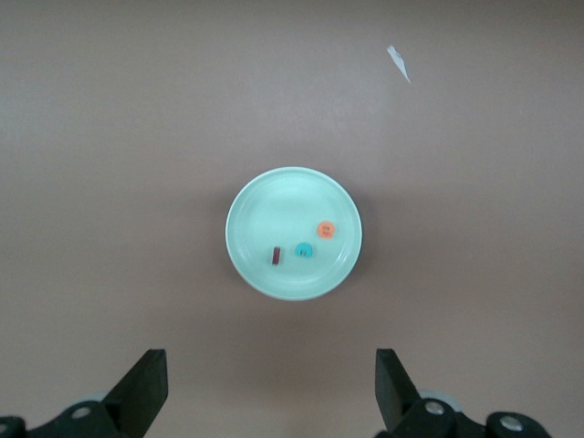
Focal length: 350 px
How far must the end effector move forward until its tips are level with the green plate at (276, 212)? About 37 cm.
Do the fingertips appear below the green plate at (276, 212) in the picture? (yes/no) Yes.
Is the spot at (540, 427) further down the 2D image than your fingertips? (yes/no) Yes.
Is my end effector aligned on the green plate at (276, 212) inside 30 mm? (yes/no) No.
